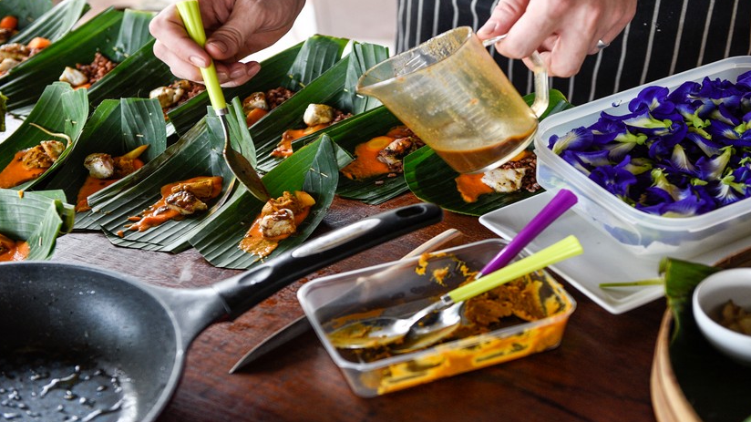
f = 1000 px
the plastic storage container at (410,299) distance from the glass measuring pitcher at (458,99) (centimetres) = 14.4
the glass measuring pitcher at (458,99)/point (121,220) farther from lens = point (121,220)
camera range to the plastic storage container at (410,299) (centimetres) = 66.8
point (644,170) depth (centimetres) = 74.2
point (647,46) depth from viewpoint (centimetres) = 104.2
range point (121,220) to point (644,170) (centimetres) = 41.5
point (14,249) observed depth (centimetres) = 78.5
point (647,46) → point (14,249) length (centimetres) = 64.8
